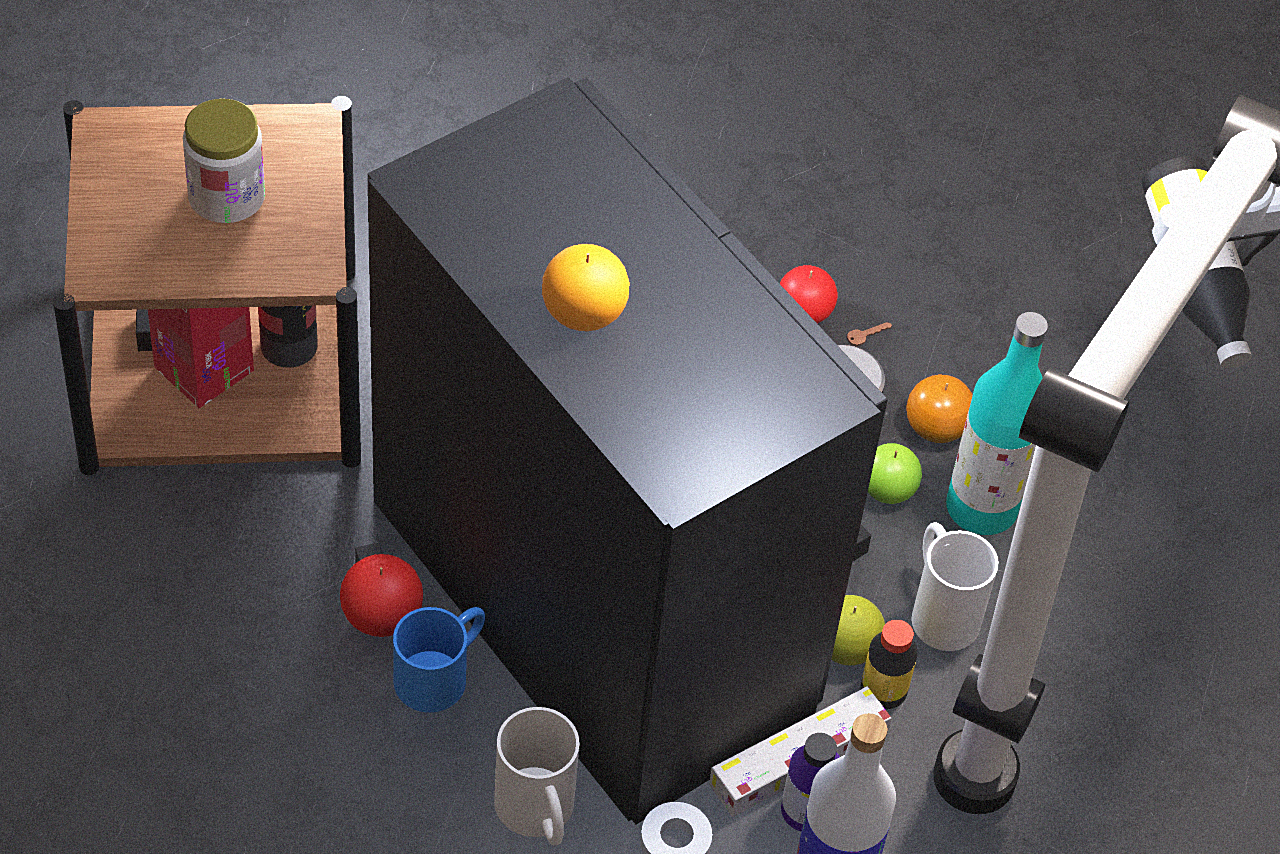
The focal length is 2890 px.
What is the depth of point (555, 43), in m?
3.364
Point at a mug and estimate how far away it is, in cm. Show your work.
Location: (536, 773)
Edges: (529, 836), (541, 707)
Size in the image = √((541 − 529)² + (836 − 707)²) = 130 px
Actual size ≈ 12.6 cm
Depth = focal length × actual size ÷ size in the image = 2890 × 12.6 ÷ 130 = 280.1 cm
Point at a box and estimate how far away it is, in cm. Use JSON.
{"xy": [775, 753], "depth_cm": 277.2}
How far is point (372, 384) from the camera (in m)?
2.800
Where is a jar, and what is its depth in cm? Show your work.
Location: (223, 161)
Edges: (219, 99), (227, 222)
Size in the image = √((227 − 219)² + (222 − 99)²) = 123 px
Actual size ≈ 12.1 cm
Depth = focal length × actual size ÷ size in the image = 2890 × 12.1 ÷ 123 = 284.3 cm
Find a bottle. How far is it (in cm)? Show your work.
Location: (851, 797)
Edges: (814, 779), (895, 797)
Size in the image = √((895 − 814)² + (797 − 779)²) = 83 px
Actual size ≈ 7.3 cm
Depth = focal length × actual size ÷ size in the image = 2890 × 7.3 ÷ 83 = 254.2 cm
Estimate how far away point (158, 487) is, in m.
2.954
